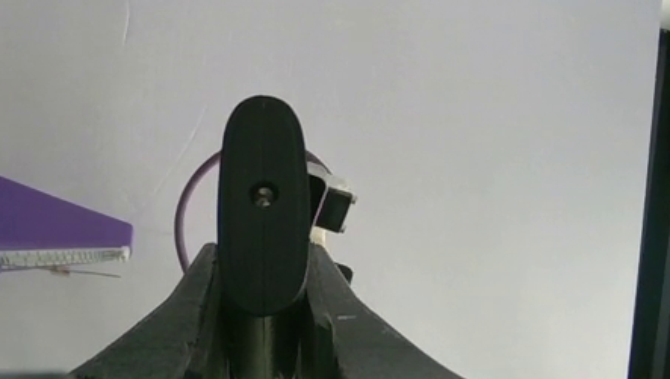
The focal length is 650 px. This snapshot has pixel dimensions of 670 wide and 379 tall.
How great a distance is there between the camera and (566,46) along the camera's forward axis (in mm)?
955

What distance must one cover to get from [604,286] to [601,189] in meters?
0.141

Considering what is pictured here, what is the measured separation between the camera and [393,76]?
34.79 inches

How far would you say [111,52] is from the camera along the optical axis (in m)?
0.775

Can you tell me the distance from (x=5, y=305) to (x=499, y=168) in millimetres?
673

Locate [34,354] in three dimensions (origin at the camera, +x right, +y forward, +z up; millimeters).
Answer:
(-368, 765, -201)

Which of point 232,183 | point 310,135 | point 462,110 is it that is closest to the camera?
point 232,183

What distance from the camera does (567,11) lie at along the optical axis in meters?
0.954

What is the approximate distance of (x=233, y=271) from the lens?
0.101 metres

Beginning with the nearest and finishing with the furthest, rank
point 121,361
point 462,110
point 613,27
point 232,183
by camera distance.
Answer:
point 121,361
point 232,183
point 462,110
point 613,27

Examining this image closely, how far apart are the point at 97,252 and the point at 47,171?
0.189m

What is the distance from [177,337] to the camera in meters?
0.092

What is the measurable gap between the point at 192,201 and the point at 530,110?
48.7cm

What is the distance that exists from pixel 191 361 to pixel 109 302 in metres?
0.761

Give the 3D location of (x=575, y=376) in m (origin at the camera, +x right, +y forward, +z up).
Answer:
(0.344, 0.982, -0.271)

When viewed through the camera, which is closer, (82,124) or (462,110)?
(82,124)

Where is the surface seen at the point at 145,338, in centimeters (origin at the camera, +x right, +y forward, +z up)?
(-2.7, 9.1, -2.1)

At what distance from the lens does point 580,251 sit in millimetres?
975

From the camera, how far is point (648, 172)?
100.3 centimetres

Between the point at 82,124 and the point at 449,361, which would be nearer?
the point at 82,124

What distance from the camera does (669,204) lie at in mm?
3569

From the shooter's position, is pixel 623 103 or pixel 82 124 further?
pixel 623 103

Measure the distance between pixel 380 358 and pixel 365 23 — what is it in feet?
2.692
